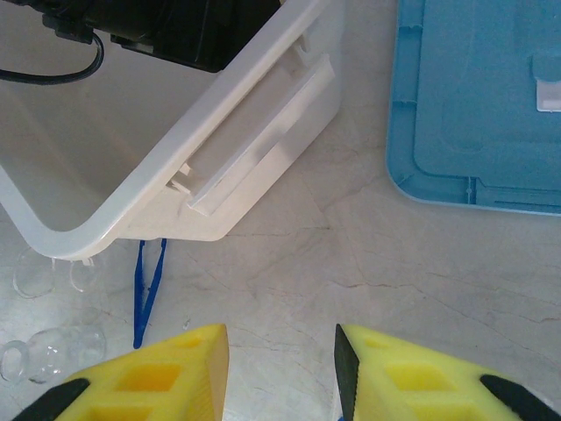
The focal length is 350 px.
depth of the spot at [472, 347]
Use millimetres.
About 256 millimetres
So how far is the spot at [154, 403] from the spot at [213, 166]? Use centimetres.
About 11.9 centimetres
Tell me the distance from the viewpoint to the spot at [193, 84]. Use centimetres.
About 37.1 centimetres
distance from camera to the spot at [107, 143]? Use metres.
About 0.377 metres
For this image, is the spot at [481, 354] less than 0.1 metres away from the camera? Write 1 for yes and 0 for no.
0
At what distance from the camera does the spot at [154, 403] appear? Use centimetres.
About 5.7 centimetres
